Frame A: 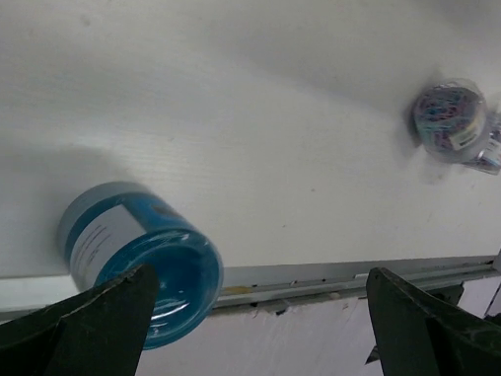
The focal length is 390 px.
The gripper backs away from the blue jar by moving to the right.
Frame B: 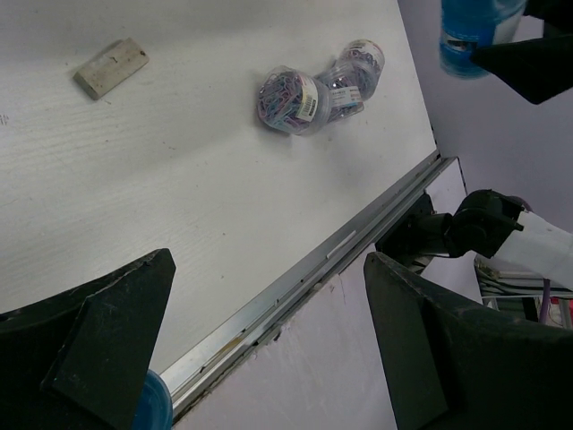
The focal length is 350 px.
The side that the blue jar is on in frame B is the right.
